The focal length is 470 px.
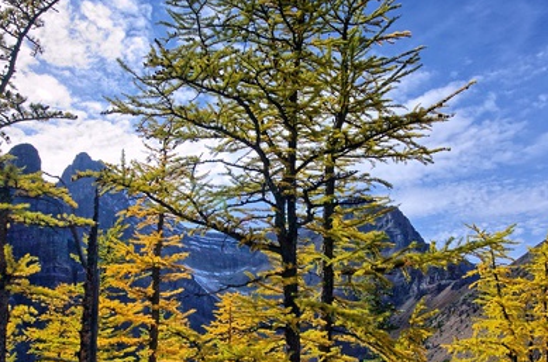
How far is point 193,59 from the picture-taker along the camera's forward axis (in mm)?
8963

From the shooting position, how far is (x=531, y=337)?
1714cm

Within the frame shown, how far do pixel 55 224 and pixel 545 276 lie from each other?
17.4 metres

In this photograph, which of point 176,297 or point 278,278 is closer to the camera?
point 278,278

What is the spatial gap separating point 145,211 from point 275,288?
649 cm

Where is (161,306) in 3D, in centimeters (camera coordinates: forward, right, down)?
(1628, -401, 454)

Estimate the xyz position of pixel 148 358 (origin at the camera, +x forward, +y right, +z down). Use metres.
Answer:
(15.69, -4.37, 6.25)

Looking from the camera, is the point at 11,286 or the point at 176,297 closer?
the point at 11,286

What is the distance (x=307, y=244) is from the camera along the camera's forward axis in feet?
41.8

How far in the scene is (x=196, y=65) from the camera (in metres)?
8.92

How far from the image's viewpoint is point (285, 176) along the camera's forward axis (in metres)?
11.2

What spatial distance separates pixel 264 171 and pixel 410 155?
3784 mm

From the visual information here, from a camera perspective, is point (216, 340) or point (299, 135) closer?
point (216, 340)

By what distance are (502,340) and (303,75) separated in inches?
523

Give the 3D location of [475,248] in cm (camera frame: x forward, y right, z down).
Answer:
(869, 385, 132)

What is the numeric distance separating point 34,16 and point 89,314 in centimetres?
749

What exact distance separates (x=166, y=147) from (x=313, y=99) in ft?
27.1

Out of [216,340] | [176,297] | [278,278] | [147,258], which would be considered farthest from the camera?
[176,297]

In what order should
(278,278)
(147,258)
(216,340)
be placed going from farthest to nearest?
(147,258)
(278,278)
(216,340)

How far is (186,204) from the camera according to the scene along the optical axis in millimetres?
9743

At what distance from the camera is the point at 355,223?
11.5 metres

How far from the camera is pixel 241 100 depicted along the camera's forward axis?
9.71m

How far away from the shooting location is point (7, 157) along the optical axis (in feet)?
35.3
